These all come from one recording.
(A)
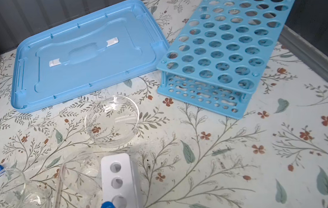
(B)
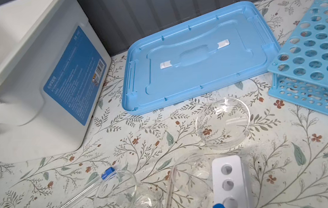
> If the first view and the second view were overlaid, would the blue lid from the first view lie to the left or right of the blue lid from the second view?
left
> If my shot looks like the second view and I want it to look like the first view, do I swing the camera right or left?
right
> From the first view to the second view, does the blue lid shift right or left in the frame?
right
